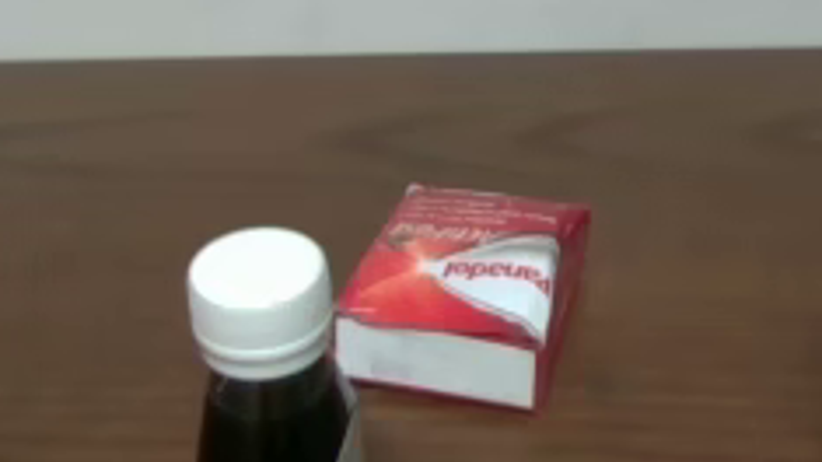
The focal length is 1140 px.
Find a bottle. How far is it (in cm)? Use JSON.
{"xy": [285, 442], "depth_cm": 24.9}
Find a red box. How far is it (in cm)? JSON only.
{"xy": [470, 274], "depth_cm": 37.5}
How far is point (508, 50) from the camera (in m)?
0.619
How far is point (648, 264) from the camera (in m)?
0.449
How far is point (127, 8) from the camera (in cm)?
58.9
